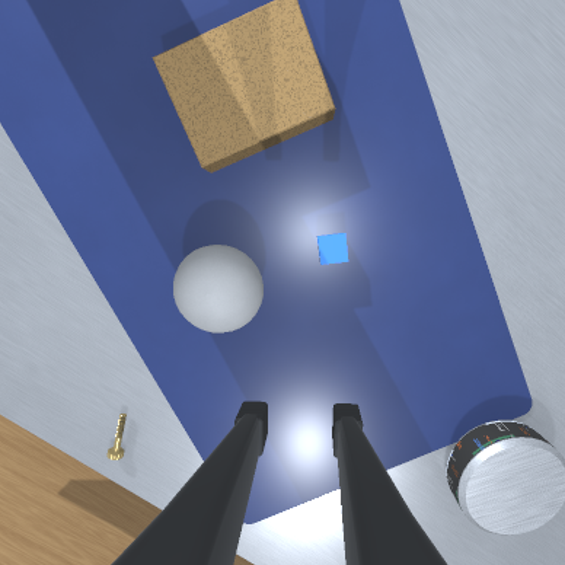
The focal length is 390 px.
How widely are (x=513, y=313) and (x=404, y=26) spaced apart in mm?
207

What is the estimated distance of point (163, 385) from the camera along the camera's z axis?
0.300 meters

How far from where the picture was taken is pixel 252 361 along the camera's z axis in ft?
0.962

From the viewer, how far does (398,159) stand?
0.267m

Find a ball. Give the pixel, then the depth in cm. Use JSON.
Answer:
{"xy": [217, 289], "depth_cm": 23.0}

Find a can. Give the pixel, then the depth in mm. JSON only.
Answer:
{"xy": [507, 478], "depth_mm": 256}

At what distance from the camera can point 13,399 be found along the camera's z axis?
31.3 cm

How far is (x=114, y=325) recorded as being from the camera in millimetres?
300

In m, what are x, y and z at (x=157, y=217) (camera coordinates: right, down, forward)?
(-0.084, -0.043, 0.284)

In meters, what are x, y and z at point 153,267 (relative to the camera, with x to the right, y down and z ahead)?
(-0.090, -0.009, 0.288)

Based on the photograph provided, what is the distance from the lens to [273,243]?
28.0 centimetres

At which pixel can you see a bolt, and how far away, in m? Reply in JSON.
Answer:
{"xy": [117, 447], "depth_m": 0.304}

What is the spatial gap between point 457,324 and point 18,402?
345 mm

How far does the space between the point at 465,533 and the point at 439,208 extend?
0.914 ft

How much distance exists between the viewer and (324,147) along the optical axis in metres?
0.270

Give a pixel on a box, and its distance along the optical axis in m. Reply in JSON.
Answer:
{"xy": [248, 83], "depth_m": 0.244}

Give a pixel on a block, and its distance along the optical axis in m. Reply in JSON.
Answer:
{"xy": [332, 248], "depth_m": 0.259}

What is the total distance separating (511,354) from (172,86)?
0.293 meters

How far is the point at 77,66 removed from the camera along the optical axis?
27.5 centimetres
